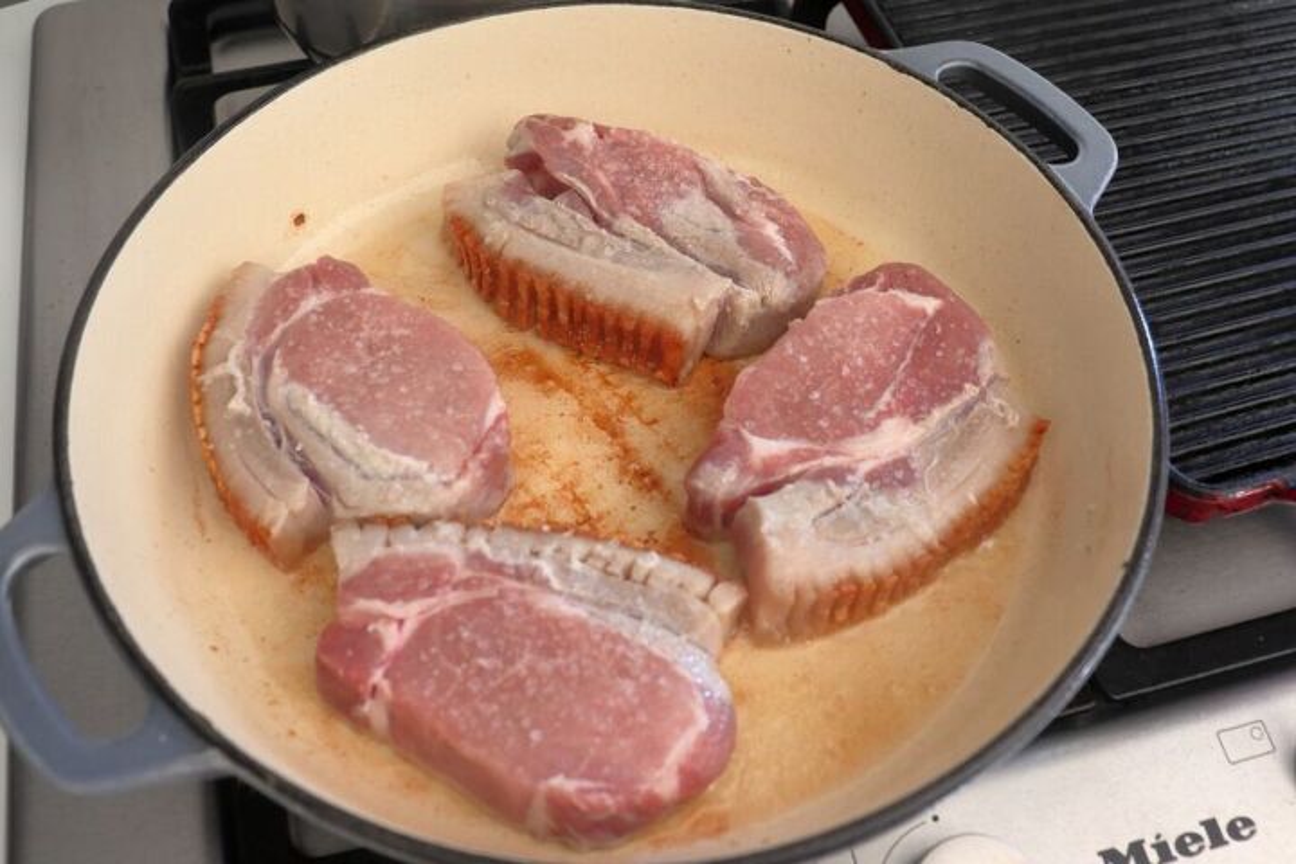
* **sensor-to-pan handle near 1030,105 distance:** 0.586 metres
